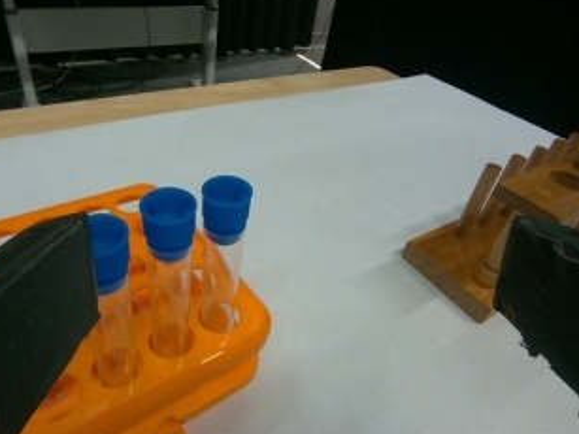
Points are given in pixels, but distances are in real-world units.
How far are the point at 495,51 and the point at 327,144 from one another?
2.783 ft

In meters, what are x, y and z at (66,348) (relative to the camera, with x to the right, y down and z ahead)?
(-0.040, 0.024, 0.071)

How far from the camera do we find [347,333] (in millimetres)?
240

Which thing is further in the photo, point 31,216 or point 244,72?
point 244,72

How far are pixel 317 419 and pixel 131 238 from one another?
0.414 ft

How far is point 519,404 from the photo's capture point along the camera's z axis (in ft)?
0.73

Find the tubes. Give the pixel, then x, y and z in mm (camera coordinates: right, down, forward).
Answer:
(168, 261), at (-37, 14, 124)

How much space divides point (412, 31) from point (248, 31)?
1.35 metres

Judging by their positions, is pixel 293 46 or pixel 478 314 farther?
pixel 293 46

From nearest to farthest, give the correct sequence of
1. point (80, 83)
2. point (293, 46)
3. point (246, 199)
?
point (246, 199)
point (80, 83)
point (293, 46)

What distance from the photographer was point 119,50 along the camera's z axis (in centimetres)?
200.7

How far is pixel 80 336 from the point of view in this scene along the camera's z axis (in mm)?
76

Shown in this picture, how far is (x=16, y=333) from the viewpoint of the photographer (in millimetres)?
58

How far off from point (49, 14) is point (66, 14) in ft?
0.19

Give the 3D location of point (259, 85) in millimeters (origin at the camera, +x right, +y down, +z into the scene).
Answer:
(-42, -180, 559)

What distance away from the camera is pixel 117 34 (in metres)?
1.55

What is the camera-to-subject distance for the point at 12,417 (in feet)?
0.19

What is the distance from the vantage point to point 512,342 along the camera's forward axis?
25.7 centimetres
